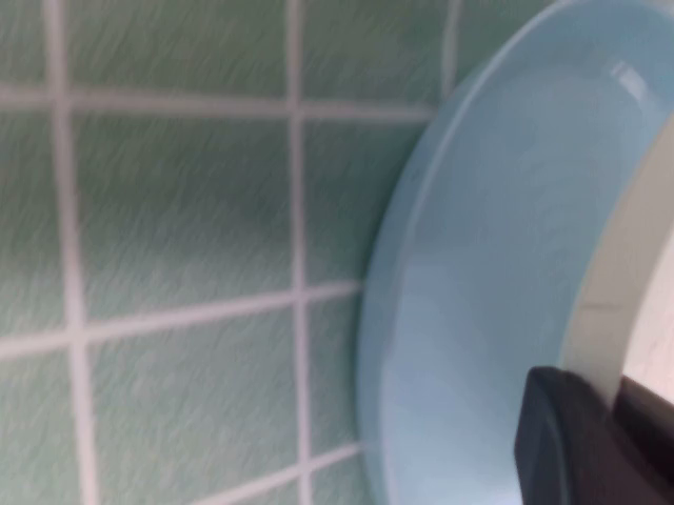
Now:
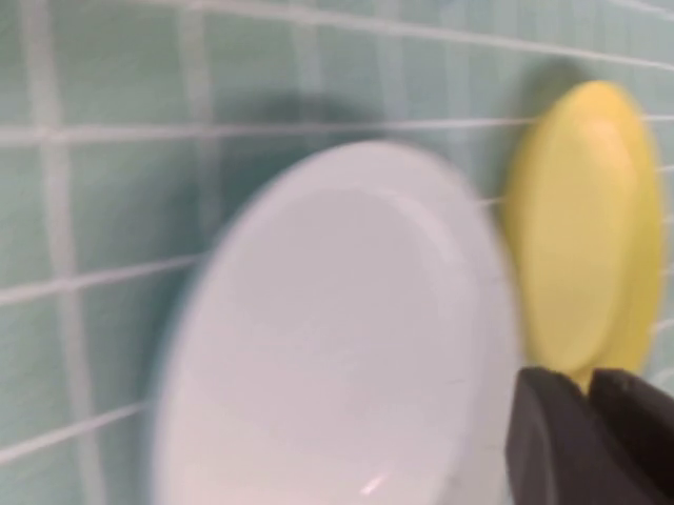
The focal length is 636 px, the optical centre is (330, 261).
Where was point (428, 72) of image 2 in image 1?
out of view
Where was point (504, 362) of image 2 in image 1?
out of view
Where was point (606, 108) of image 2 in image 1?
out of view
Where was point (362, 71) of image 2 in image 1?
out of view
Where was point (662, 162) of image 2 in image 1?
out of view
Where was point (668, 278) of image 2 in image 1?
out of view
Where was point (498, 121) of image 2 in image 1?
out of view
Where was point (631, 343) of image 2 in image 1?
out of view
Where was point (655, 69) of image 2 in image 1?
out of view
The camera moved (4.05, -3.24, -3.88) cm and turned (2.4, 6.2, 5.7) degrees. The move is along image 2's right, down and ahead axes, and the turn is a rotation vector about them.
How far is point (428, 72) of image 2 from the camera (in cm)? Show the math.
Same point in image 1: out of view, so can't triangulate
Estimated depth ≈ 30.2 cm
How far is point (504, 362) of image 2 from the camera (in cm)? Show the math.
Same point in image 1: out of view, so can't triangulate
Estimated depth ≈ 31.1 cm
